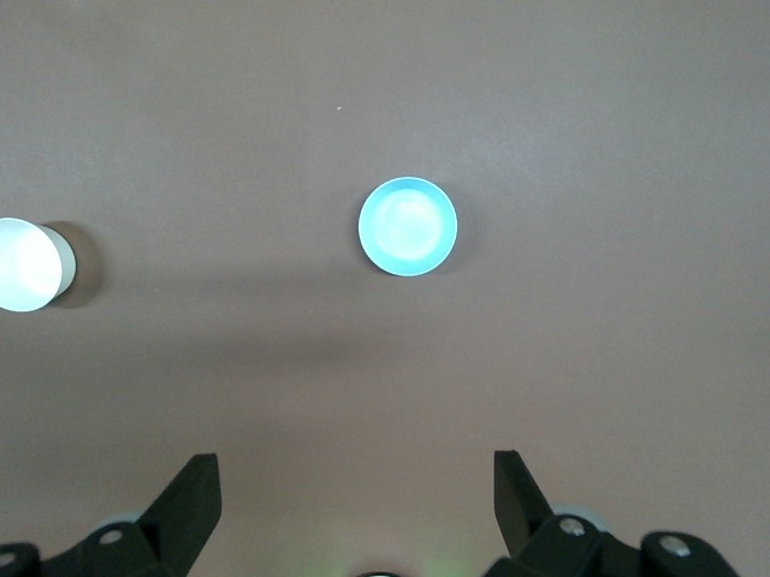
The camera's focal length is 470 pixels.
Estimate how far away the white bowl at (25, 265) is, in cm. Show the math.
Real size ≈ 10.5 cm
Opposite edges: (38, 225), (38, 309)
Size in pixels = 309 − 225 = 84 px
Depth = focal length × real size ÷ size in pixels = 470 × 10.5 ÷ 84 = 58.8 cm
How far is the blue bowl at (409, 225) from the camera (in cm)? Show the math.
Real size ≈ 12.4 cm
Opposite edges: (357, 226), (457, 226)
Size in pixels = 457 − 357 = 100 px
Depth = focal length × real size ÷ size in pixels = 470 × 12.4 ÷ 100 = 58.3 cm
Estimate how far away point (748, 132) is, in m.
0.57
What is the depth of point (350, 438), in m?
0.66
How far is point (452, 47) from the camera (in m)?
0.56
